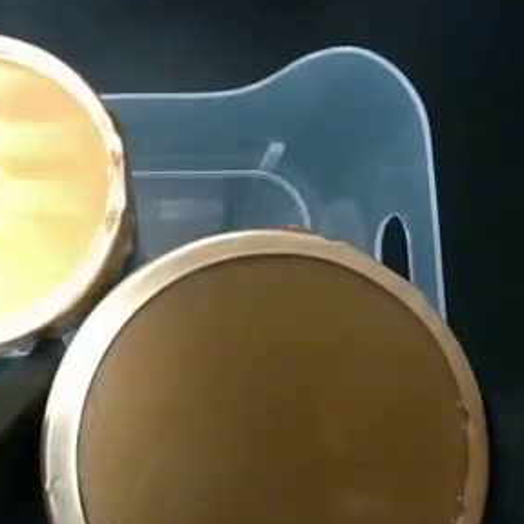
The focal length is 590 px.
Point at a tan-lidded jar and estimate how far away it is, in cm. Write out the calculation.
Pixel: (265, 450)
Opposite edges: (48, 410), (482, 410)
Apparent size = 482 - 48 = 434 px
Actual size: about 5.7 cm
Distance from the camera = focal length * actual size / apparent size = 590 * 5.7 / 434 = 7.7 cm
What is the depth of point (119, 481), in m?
0.073
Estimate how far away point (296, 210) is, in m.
0.222
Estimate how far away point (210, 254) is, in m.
0.078
